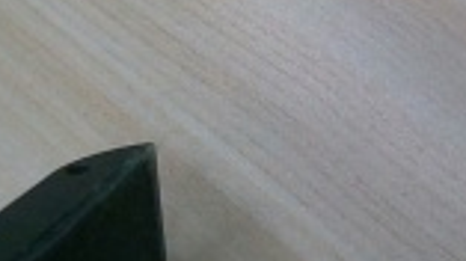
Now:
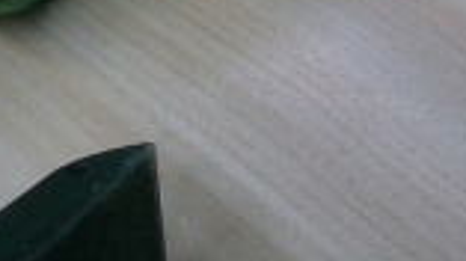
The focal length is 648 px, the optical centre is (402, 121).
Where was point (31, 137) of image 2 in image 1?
[41, 133]
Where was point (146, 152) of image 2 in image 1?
on the gripper
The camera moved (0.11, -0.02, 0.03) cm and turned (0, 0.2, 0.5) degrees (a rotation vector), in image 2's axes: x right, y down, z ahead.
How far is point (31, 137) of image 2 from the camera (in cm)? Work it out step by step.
Same point in image 1: (41, 133)
Lens distortion: small
Without the rotation = (41, 133) rotated by (0, -0.2, -0.5) degrees = (38, 136)
Shift in x = 38 - 31 = 7 px, too small to triangulate
Depth ≈ 11.0 cm
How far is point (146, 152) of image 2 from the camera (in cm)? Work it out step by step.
Same point in image 1: it moves with the camera, so can't triangulate
Depth ≈ 7.8 cm
